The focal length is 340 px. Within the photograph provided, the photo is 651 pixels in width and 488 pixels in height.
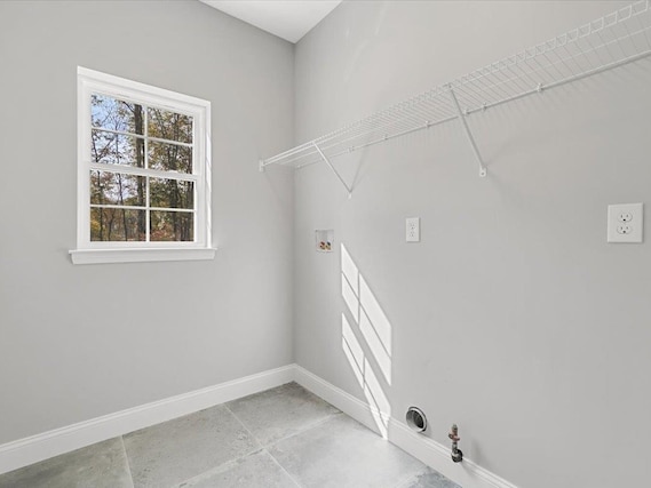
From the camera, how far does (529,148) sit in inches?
52.7

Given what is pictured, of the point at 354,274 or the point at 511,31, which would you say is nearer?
the point at 511,31

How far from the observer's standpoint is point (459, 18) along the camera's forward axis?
1.56m

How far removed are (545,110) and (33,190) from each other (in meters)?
2.34

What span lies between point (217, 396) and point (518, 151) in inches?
89.0

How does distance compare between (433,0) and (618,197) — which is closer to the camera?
(618,197)

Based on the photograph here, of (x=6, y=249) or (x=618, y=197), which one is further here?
(x=6, y=249)

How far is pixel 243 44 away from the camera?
2.42 m

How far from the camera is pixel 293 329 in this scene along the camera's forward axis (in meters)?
2.71

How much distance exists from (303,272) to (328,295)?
1.12 ft

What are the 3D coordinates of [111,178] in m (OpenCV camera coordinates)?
(-1.26, -0.38, 1.97)

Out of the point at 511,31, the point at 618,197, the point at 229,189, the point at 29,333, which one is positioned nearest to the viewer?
the point at 618,197

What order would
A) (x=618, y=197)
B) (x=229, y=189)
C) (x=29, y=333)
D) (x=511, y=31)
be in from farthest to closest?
1. (x=229, y=189)
2. (x=29, y=333)
3. (x=511, y=31)
4. (x=618, y=197)

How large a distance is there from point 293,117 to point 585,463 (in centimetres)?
259

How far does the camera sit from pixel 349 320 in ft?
7.15

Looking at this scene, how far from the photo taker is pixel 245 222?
8.00 feet

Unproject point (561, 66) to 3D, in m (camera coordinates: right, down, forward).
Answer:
(0.85, -0.64, 1.25)

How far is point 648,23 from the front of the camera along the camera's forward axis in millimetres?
1080

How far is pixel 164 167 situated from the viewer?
217cm

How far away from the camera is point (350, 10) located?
2164 millimetres

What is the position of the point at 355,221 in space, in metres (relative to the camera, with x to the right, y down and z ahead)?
(0.18, -0.14, 2.13)

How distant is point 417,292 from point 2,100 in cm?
224

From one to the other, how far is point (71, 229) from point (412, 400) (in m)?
2.01
